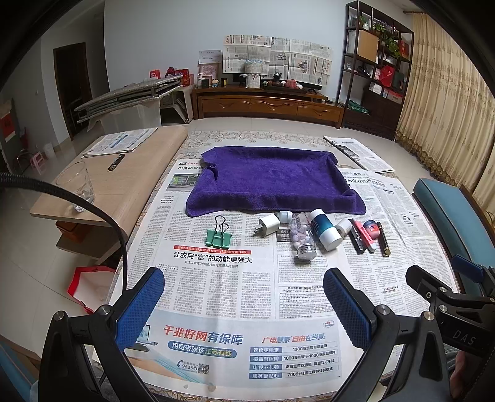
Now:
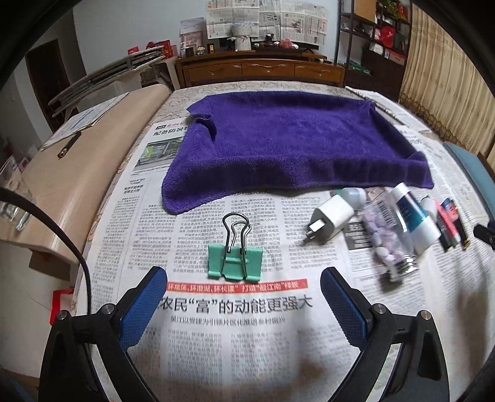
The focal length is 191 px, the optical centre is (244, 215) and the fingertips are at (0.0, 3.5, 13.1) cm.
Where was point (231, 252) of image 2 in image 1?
[217, 233]
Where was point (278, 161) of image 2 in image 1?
[245, 195]
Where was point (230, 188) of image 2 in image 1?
[221, 207]
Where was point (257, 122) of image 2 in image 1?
[244, 169]
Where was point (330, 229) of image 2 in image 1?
[265, 229]
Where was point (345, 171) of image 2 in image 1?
[284, 202]
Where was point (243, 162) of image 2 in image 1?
[228, 195]
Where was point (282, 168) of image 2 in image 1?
[247, 199]
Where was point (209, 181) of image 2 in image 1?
[211, 202]
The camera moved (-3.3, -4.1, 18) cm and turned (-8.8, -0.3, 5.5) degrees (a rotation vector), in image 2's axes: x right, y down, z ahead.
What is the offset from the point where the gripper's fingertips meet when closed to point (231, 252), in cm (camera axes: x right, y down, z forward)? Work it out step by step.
In image 1: (217, 233)
Lens distortion: small
Without the rotation = (217, 233) rotated by (8.8, 0.3, -5.5) degrees = (219, 206)
Shift in y = 206 - 252 = -46 px
Pixels from centre = 206 - 215 = -9 px
Depth = (focal length * move down - pixels from centre * move ahead) / shift = (191 * (-4.1) - (-9) * 18) / (-46) = (-783.1 - (-162)) / (-46) = -621.1 / (-46) = 13.5 cm
Right of the camera = (x - centre x) * depth / focal length = (231 - 244) * 13.5 / 191 = -0.9 cm
Down from the camera = (y - centre y) * depth / focal length = (252 - 215) * 13.5 / 191 = 2.6 cm
Offset = (right, down, depth) - fingertips = (-0.9, 2.6, 13.5) - (0.0, 3.5, 13.1) = (-0.9, -0.9, 0.4) cm
Between the fingers? maybe
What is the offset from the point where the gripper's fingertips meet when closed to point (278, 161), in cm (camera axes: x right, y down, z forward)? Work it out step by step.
In image 1: (245, 195)
Lens distortion: small
Without the rotation = (245, 195) rotated by (8.8, 0.3, -5.5) degrees = (243, 165)
Shift in x = 243 - 278 = -35 px
Pixels from centre = 243 - 244 = -1 px
Depth = (focal length * move right - pixels from centre * move ahead) / shift = (191 * (-3.3) - (-1) * 18) / (-35) = (-630.3 - (-18)) / (-35) = -612.3 / (-35) = 17.5 cm
Right of the camera: about 3.2 cm
Down from the camera: about -5.2 cm
Offset = (right, down, depth) - fingertips = (3.2, -5.2, 17.5) - (0.0, 3.5, 13.1) = (3.2, -8.7, 4.4) cm
Between the fingers? no
